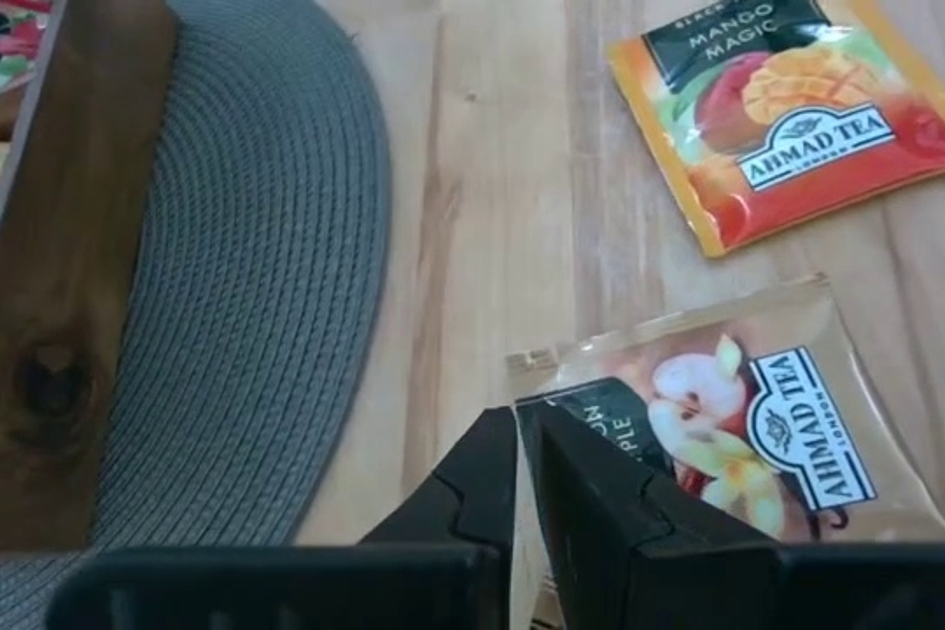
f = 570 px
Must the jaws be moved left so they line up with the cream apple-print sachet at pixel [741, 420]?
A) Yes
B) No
B

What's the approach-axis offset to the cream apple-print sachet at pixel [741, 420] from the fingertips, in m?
0.009 m

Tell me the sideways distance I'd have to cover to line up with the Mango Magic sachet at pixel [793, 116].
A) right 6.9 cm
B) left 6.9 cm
A

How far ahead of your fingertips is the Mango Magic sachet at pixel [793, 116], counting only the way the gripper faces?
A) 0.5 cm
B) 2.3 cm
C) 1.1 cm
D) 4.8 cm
D

